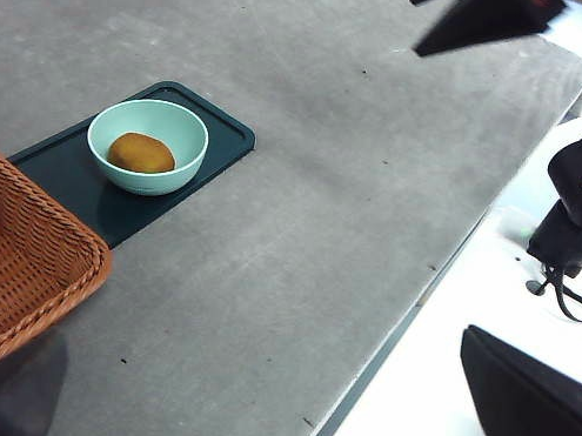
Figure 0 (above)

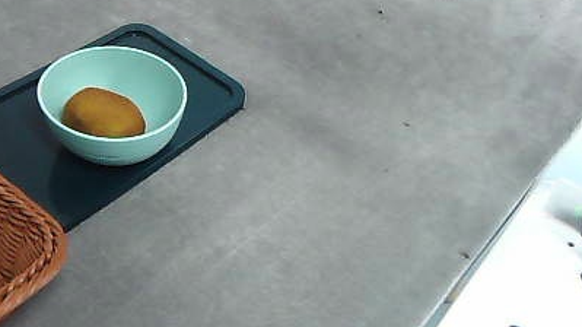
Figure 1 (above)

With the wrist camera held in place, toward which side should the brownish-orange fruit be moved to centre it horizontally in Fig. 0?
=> right
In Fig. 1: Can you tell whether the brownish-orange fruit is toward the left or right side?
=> left
